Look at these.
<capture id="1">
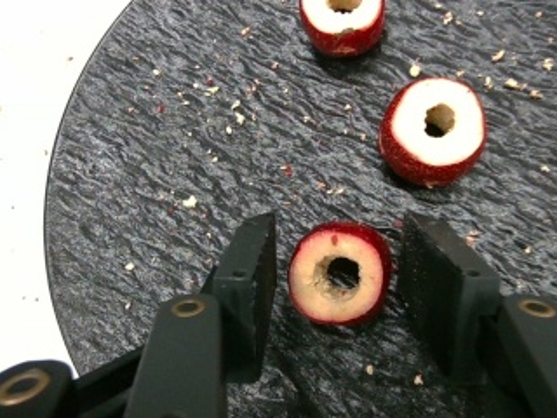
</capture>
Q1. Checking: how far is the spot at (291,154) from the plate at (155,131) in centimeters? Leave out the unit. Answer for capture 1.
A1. 5.1

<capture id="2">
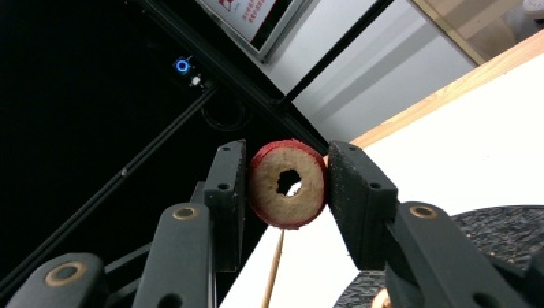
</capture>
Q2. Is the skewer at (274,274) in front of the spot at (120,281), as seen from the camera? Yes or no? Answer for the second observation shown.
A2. No

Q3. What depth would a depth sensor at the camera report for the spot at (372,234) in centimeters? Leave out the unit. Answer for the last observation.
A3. 7.6

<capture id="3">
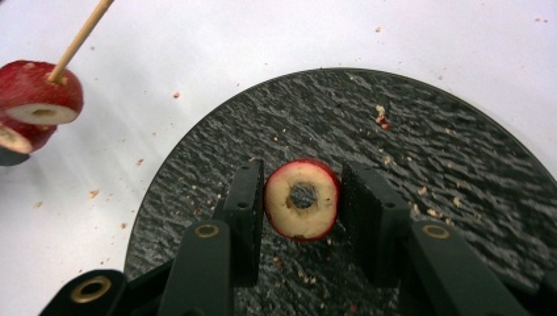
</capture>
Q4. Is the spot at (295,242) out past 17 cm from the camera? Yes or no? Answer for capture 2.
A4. Yes

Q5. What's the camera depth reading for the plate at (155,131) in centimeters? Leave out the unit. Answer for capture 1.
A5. 14.3

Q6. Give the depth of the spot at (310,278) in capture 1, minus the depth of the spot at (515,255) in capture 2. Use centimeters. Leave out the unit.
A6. -4.8

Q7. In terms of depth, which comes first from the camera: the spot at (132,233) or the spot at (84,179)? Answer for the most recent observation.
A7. spot at (132,233)

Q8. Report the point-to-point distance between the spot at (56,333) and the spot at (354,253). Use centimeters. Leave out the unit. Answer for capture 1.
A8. 12.2

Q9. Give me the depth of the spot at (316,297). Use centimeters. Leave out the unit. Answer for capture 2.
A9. 29.2

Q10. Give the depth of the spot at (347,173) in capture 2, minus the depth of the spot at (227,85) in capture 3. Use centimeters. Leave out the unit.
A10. -11.2

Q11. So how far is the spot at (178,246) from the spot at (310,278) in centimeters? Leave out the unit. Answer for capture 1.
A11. 5.3

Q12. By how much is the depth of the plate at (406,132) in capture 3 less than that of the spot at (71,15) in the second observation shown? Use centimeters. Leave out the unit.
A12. 113.3

